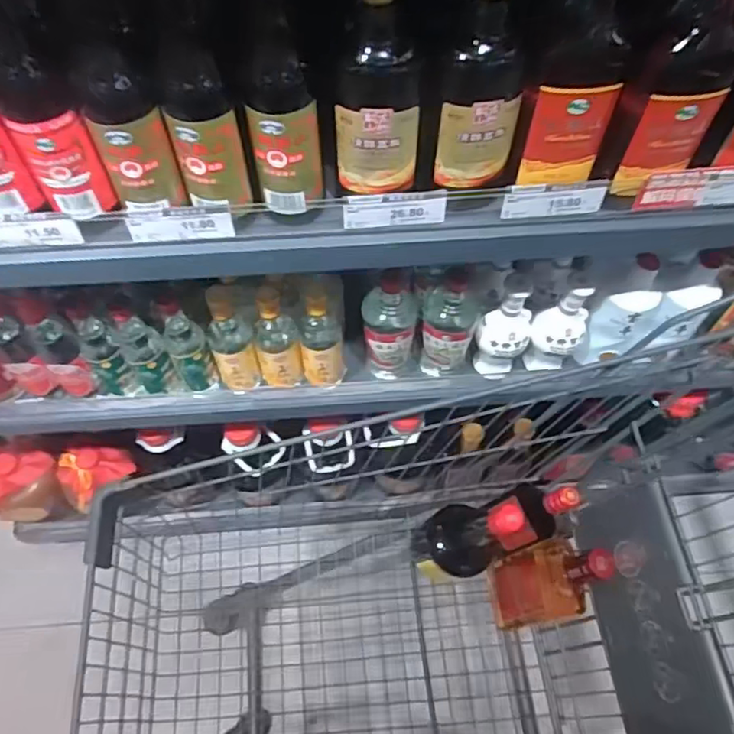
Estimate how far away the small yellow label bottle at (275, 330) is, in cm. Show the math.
Edges: (270, 285), (282, 387)
Real size ≈ 14.0 cm
Size in the image = √((282 - 270)² + (387 - 285)²) = 103 px
Focal length ≈ 610 px
Distance from the camera = focal length × real size / size in the image = 610 × 14.0 / 103 = 82.9 cm
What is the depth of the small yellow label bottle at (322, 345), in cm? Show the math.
Edges: (316, 292), (326, 387)
Real size ≈ 13.3 cm
Size in the image = √((326 - 316)² + (387 - 292)²) = 96 px
Distance from the camera = focal length × real size / size in the image = 610 × 13.3 / 96 = 84.5 cm
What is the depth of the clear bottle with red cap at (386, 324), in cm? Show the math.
Edges: (385, 271), (398, 377)
Real size ≈ 14.7 cm
Size in the image = √((398 - 385)² + (377 - 271)²) = 107 px
Distance from the camera = focal length × real size / size in the image = 610 × 14.7 / 107 = 83.8 cm
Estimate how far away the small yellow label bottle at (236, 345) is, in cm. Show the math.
Edges: (219, 284), (240, 392)
Real size ≈ 15.0 cm
Size in the image = √((240 - 219)² + (392 - 284)²) = 110 px
Distance from the camera = focal length × real size / size in the image = 610 × 15.0 / 110 = 83.2 cm
